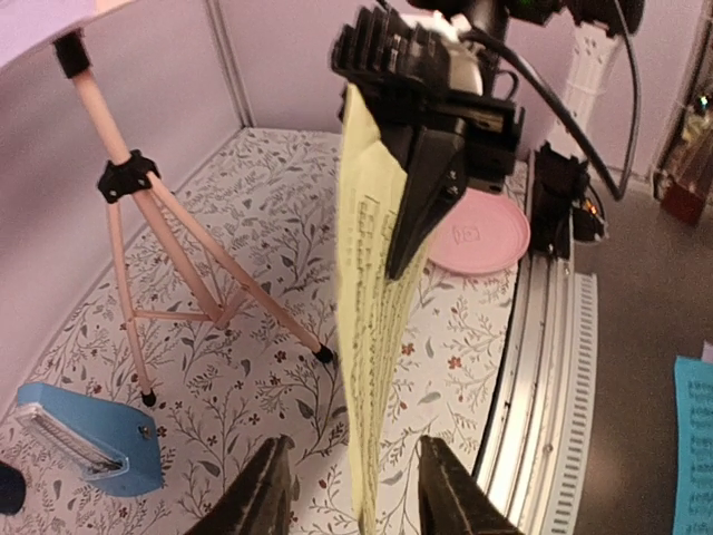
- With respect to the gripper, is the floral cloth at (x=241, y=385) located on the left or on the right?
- It's left for the floral cloth.
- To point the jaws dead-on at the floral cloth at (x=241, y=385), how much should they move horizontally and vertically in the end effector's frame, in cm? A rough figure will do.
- It's 15cm left and 26cm down.
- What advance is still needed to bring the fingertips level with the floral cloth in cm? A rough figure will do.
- 29cm more.
